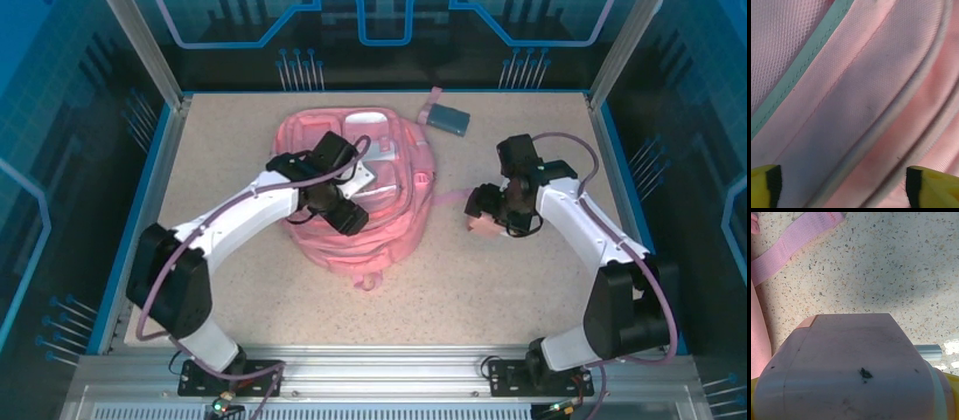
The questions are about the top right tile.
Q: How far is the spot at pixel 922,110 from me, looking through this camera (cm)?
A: 10.7 centimeters
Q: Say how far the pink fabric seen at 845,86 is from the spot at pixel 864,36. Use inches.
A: 1.2 inches
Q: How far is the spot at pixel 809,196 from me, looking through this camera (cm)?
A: 10.3 centimeters
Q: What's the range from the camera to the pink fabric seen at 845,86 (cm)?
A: 10.6 centimeters
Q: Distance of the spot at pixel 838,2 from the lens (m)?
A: 0.105 meters
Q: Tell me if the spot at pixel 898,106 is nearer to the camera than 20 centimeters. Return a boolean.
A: true
